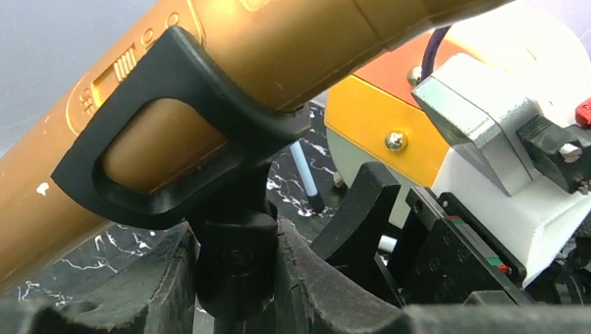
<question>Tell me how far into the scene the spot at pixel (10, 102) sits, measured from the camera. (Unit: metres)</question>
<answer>Approximately 0.55 m</answer>
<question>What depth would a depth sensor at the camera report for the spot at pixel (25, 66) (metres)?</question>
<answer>Approximately 0.55 m</answer>
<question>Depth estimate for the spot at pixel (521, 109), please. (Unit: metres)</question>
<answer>Approximately 0.15 m</answer>
